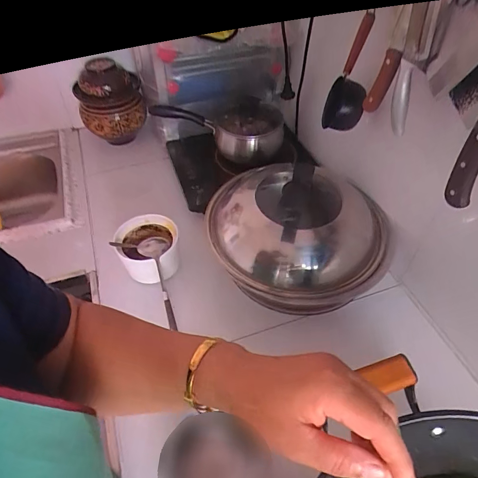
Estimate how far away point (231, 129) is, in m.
0.928
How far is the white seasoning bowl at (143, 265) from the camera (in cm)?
76.6
